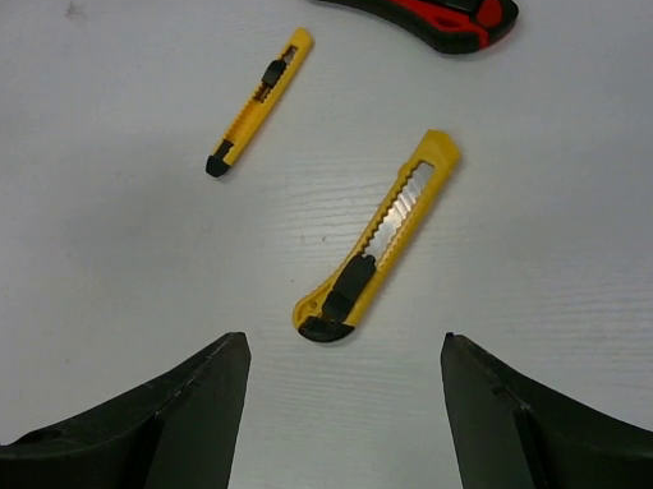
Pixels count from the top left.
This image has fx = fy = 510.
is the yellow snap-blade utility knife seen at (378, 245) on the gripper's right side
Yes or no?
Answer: yes
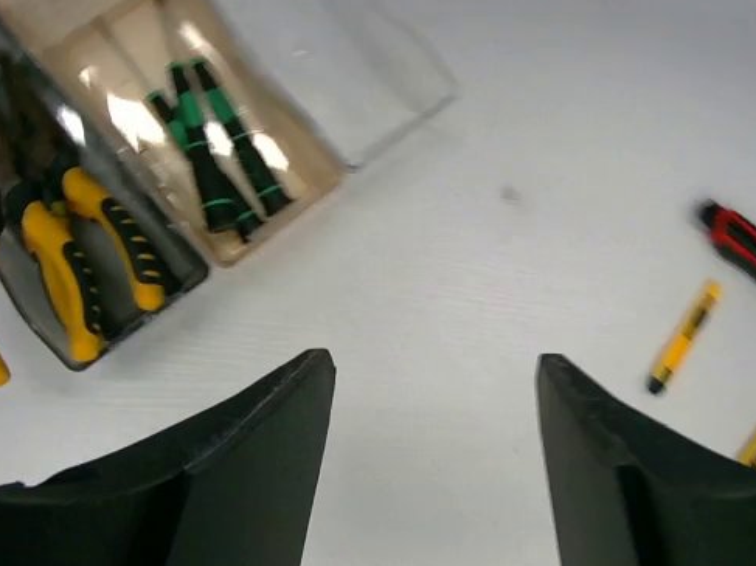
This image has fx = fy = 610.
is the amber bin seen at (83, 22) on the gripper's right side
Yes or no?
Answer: no
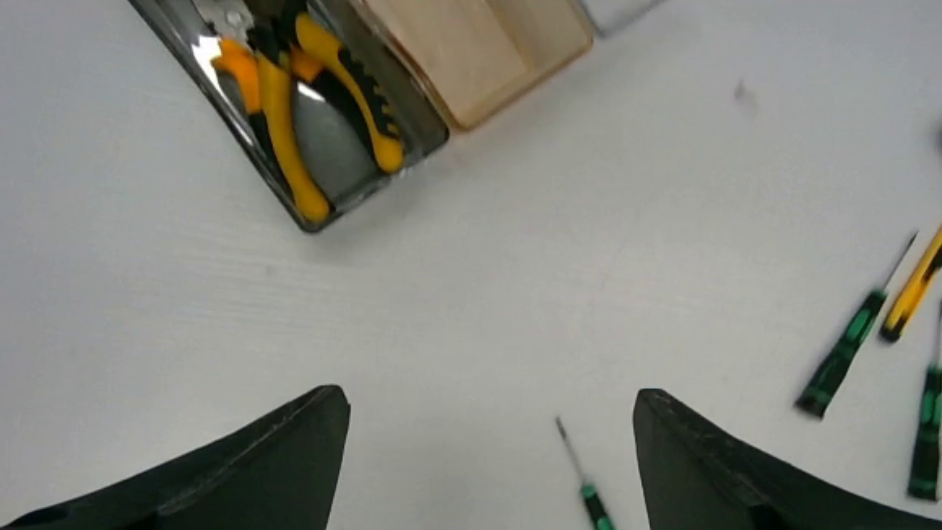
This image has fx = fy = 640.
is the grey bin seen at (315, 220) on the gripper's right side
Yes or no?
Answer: no
